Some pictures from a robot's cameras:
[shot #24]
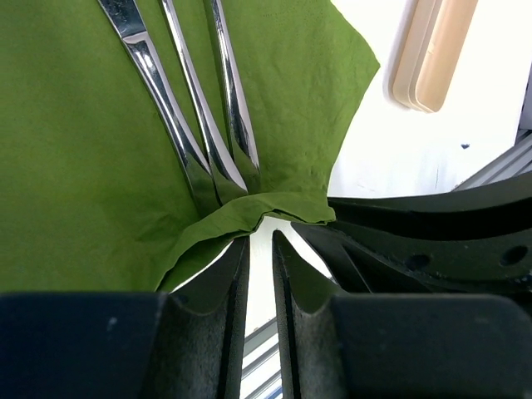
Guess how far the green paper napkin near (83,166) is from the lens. About 13.3 centimeters
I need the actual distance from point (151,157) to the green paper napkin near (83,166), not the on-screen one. About 2.8 centimeters
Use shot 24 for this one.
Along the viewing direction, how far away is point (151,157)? About 15.0 centimeters
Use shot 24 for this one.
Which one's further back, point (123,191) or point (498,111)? Point (498,111)
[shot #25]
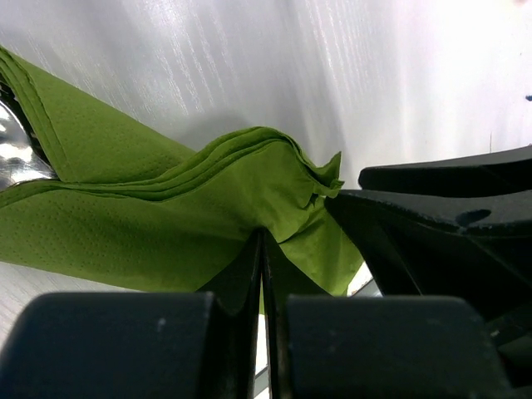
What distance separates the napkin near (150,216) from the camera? About 11.3 centimeters
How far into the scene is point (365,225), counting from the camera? About 13.5 centimeters
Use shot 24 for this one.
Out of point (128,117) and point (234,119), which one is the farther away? Point (234,119)
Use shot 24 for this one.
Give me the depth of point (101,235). About 14.5 centimeters
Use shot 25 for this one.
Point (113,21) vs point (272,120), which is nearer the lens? Point (113,21)
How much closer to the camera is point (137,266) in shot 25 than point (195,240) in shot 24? 3.0 centimeters
